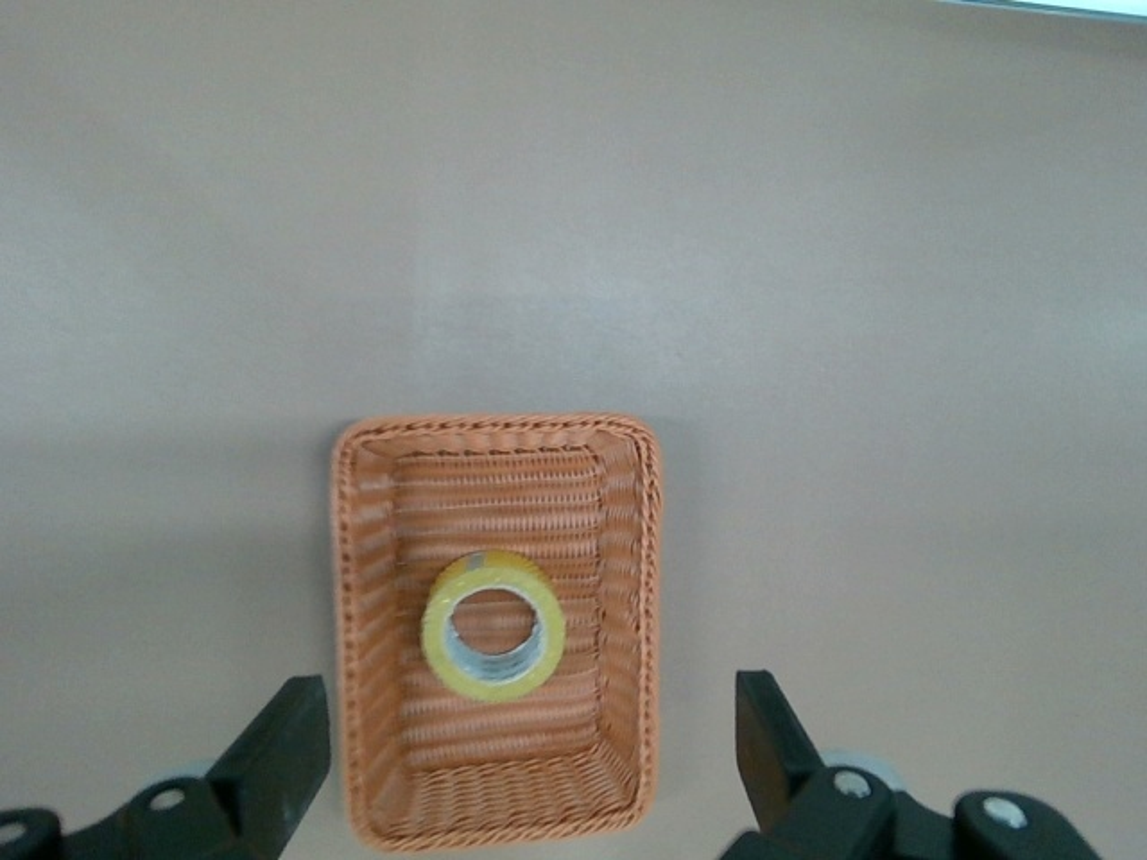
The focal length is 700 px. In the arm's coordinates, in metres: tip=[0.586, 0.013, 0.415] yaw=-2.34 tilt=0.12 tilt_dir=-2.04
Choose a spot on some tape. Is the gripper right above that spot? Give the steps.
Tape: at (479, 676)
Going straight down, the gripper lands at: (504, 465)
Gap right in the image: about -0.024 m
Gap up in the image: about -0.165 m
Image right, in the arm's axes = (cos(yaw), sin(yaw)) = (cos(-2.34), sin(-2.34)) = (-0.696, -0.718)
Image up, in the arm's axes = (-sin(yaw), cos(yaw)) = (0.718, -0.696)
Move = gap right * image right + gap up * image up = -0.024 * (-0.696, -0.718) + (-0.165) * (0.718, -0.696) = (-0.102, 0.132) m
New position = tip + move = (0.586, 0.013) + (-0.102, 0.132) = (0.484, 0.145) m
Distance to move = sqrt((-0.102)^2 + 0.132^2) = 0.167 m
Lined up (within 0.02 m)? 0.167 >= 0.02, so no
